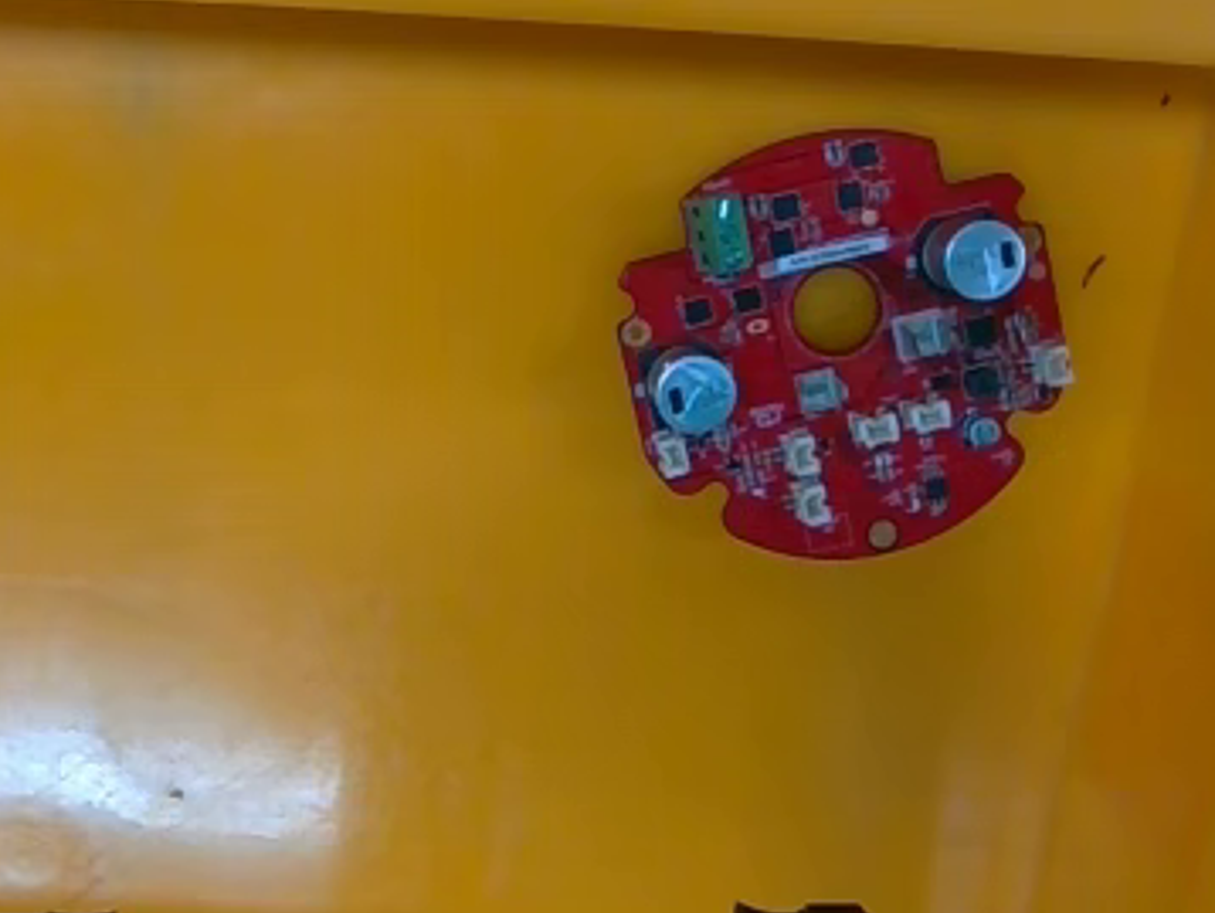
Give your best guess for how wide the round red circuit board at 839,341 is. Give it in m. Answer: The span of the round red circuit board at 839,341 from edge to edge is 0.09 m.
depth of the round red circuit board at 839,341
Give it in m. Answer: Seen from the camera, the round red circuit board at 839,341 lies at a depth of 0.28 m.
